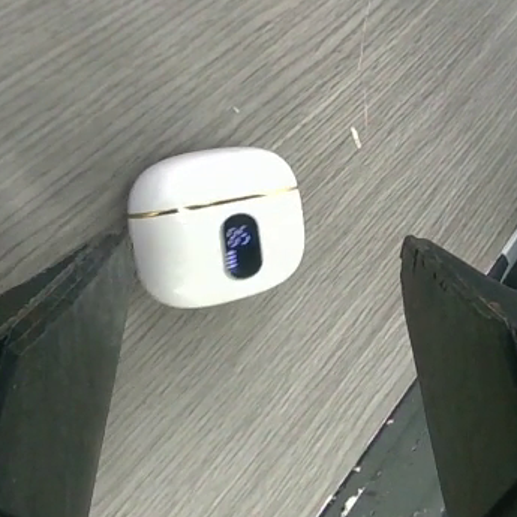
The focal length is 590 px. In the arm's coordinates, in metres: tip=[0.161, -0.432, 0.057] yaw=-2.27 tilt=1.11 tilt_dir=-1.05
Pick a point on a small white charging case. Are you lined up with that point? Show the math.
Small white charging case: pixel (216, 225)
Spot straight below the gripper: (226, 252)
Gap right in the picture ≈ -0.004 m
Gap up in the picture ≈ 0.007 m
Picture right, in the arm's axes = (cos(yaw), sin(yaw)) = (cos(-2.27), sin(-2.27)) = (-0.644, -0.765)
Picture up, in the arm's axes = (-sin(yaw), cos(yaw)) = (0.765, -0.644)
Move = gap right · picture right + gap up · picture up = -0.004 · (-0.644, -0.765) + 0.007 · (0.765, -0.644) = (0.008, -0.001) m
Goal = tip + move = (0.161, -0.432) + (0.008, -0.001) = (0.169, -0.433) m
Length of the move = √(0.008² + (-0.001)²) = 0.008 m
Lined up (within 0.02 m)? 0.008 < 0.02, so yes
